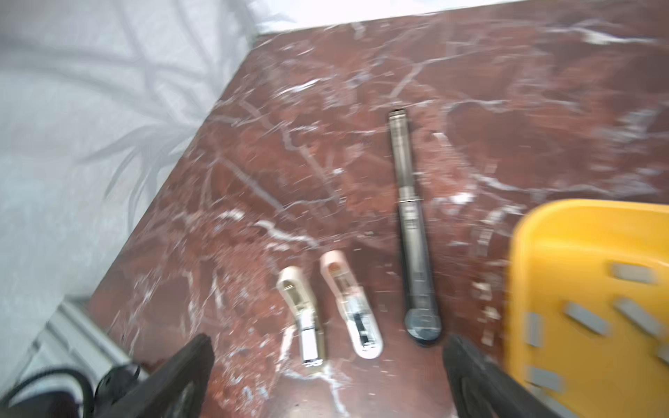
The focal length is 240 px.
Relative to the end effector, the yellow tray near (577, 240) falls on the right.
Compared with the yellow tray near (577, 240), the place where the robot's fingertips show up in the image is lower.
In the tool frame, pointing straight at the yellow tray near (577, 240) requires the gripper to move down.
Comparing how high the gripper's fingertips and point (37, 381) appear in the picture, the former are higher.
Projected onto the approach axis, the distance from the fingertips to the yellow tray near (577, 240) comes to 0.128 m.
